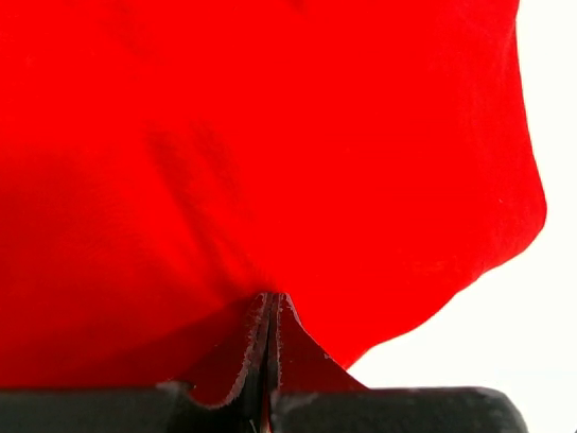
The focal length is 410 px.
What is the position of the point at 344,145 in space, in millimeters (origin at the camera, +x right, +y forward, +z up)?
(23, 168, 28)

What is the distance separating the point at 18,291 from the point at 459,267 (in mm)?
186

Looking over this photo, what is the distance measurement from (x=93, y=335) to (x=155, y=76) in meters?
0.077

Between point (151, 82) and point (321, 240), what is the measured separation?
3.24 inches

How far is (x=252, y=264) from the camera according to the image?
14.5 centimetres

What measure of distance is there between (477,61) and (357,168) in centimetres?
9.8

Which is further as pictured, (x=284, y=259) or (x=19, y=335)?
(x=284, y=259)

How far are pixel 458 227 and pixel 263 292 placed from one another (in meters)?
0.115

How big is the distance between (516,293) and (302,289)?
193 millimetres

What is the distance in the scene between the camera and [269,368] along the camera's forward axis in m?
0.088

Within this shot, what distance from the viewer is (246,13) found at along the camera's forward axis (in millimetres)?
141

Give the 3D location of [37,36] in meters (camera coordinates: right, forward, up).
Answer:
(-0.064, 0.108, 0.046)

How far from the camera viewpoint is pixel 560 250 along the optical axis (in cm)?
31.7

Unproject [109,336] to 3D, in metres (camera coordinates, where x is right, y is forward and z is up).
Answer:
(-0.051, 0.117, -0.034)

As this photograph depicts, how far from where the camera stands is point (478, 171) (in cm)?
21.3

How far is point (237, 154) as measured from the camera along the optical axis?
142 millimetres

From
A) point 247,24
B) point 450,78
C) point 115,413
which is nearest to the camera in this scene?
point 115,413

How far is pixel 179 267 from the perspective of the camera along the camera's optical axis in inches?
5.07

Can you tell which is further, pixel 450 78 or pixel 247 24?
pixel 450 78

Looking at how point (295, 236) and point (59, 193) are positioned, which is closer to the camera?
point (59, 193)

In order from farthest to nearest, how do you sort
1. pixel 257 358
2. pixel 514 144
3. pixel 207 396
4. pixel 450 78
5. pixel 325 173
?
pixel 514 144 > pixel 450 78 > pixel 325 173 > pixel 257 358 > pixel 207 396

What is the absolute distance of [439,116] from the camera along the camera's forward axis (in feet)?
0.644

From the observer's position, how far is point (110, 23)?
0.386 ft
